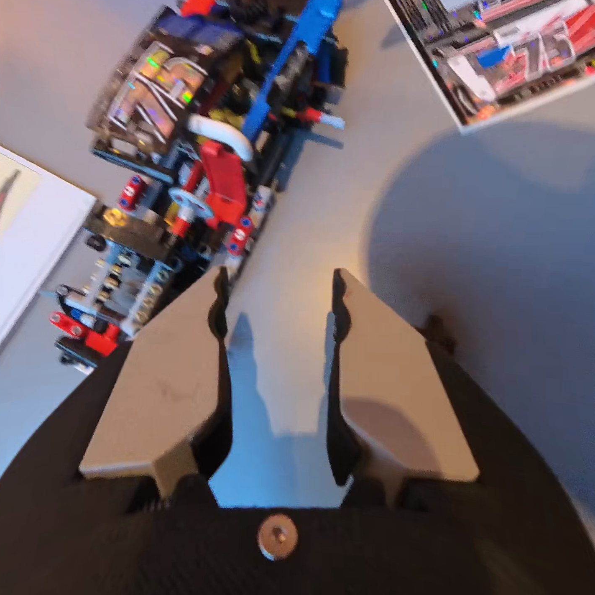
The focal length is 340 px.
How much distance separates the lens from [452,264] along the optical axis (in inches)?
7.80

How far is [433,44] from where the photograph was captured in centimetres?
23.0

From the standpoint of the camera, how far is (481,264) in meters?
0.197

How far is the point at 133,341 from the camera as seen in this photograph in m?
0.090

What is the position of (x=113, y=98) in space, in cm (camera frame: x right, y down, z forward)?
(-9.1, -9.7, 16.2)

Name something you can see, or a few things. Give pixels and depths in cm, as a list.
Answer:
- shiny sticker sheet (523, 4): 22.9 cm
- tabletop (489, 291): 19.3 cm
- half-built lego car (210, 144): 16.4 cm

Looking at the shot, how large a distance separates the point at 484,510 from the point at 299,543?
3.2cm

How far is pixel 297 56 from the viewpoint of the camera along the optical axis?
0.567ft

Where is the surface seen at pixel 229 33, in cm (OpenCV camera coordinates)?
(-3.6, -13.6, 17.4)

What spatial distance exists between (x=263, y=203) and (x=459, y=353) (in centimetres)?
14.0

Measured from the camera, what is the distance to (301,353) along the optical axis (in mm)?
196

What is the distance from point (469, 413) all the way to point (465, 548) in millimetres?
30

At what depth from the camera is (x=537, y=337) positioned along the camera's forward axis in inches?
7.28

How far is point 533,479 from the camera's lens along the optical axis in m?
0.063

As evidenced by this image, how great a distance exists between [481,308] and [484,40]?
0.580 feet
